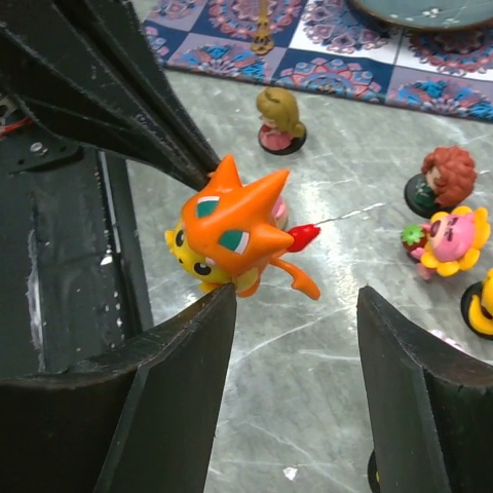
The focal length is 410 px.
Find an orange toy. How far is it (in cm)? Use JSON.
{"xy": [226, 238], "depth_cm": 13.5}
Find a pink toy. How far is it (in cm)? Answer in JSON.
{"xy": [459, 233], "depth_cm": 28.1}
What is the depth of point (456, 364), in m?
0.077
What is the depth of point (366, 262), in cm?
33.3
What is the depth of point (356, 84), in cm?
40.3
